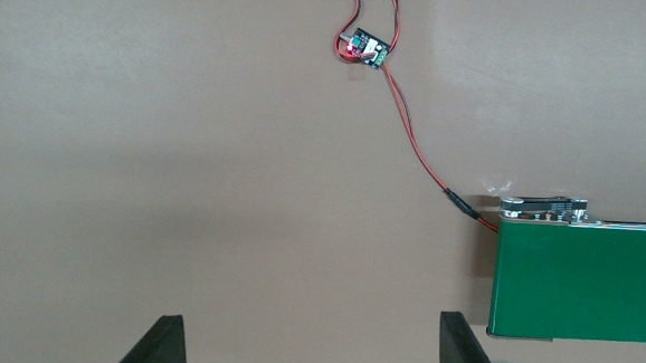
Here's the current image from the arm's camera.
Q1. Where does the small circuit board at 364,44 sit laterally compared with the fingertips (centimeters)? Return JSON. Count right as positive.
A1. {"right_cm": 3.9}

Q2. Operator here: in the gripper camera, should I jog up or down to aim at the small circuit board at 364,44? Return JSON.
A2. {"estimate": "up"}

